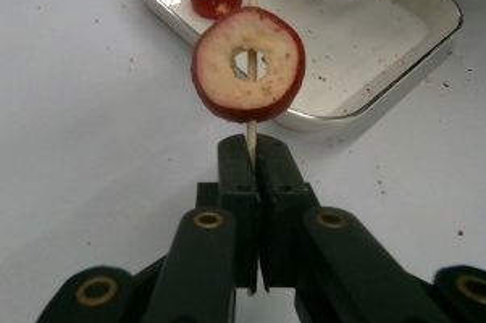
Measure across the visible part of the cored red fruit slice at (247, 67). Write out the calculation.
Actual span ~ 2.8 cm
Endpoints: (208, 108), (290, 25)
Span in pixels = sqrt((290 - 208)**2 + (108 - 25)**2) = 117 px
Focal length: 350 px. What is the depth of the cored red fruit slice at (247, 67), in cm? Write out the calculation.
Distance = focal length * actual span / span in pixels = 350 * 2.8 / 117 = 8.4 cm
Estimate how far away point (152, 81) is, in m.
0.17
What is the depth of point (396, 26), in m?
0.21
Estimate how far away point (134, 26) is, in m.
0.19
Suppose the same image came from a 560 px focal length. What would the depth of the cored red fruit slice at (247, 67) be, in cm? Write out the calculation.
Distance = focal length * actual span / span in pixels = 560 * 2.8 / 117 = 13.4 cm
